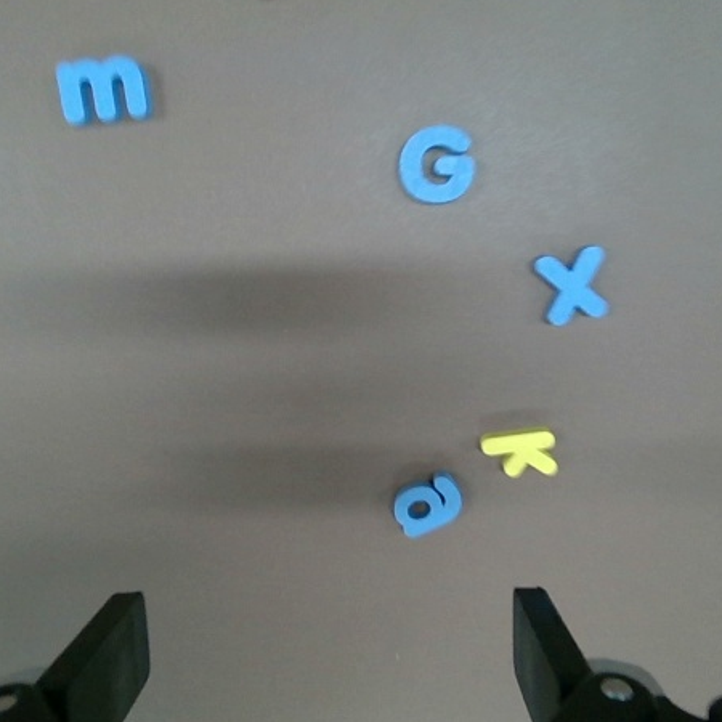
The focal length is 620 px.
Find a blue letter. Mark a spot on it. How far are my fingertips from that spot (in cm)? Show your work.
Where the fingertips would meet: pixel (331, 599), depth ≈ 16.4 cm
Blue letter: pixel (453, 166), depth ≈ 26.3 cm
Ahead = object depth − fingertip depth = 26.3 − 16.4 = 9.9 cm
Right of the fingertips ≈ 4.5 cm
Down from the fingertips ≈ -14.8 cm
Total distance = √(ahead² + right² + down²) = √(9.9² + 4.5² + (-14.8)²) = 18.4 cm
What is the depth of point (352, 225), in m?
0.28
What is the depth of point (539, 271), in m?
0.27
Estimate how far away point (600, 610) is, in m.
0.32
